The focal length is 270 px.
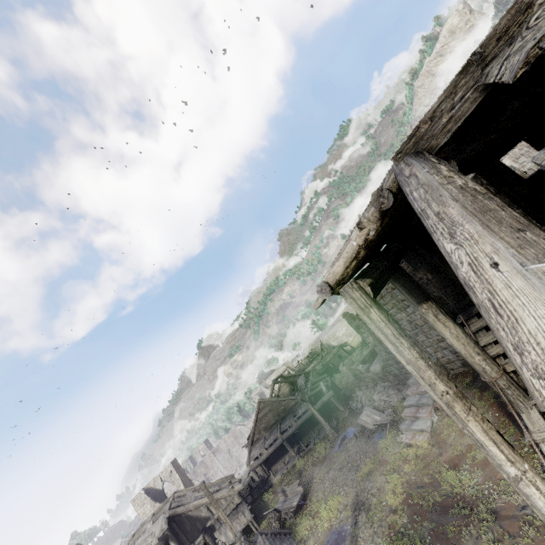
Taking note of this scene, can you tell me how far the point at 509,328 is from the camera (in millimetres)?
1412

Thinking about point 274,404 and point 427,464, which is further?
point 274,404

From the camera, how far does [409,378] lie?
69.9ft

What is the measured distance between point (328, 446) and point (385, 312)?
80.0 feet

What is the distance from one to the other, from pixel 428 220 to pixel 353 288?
2338 millimetres

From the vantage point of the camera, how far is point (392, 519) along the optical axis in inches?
487

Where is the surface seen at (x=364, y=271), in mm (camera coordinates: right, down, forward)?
(1858, -26, 5480)

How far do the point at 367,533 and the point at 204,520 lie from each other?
55.4 ft

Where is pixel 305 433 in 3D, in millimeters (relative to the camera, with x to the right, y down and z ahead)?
(3570, 17571, 29672)

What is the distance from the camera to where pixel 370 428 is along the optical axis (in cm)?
2028

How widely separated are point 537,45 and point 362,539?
18157 millimetres

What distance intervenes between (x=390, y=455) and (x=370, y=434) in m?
3.85

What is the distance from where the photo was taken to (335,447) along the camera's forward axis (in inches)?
917

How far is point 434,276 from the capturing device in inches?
314

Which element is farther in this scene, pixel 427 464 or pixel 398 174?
pixel 427 464

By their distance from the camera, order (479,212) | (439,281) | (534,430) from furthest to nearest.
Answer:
1. (439,281)
2. (534,430)
3. (479,212)

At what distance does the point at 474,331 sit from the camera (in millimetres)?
7047

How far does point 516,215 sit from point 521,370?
113cm

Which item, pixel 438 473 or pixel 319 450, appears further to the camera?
pixel 319 450

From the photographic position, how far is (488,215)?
1.92 meters

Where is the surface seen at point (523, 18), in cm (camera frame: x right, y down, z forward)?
(248, -252, 270)

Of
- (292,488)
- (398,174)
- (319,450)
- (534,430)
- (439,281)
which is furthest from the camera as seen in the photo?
(319,450)

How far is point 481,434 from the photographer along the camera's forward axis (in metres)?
4.15
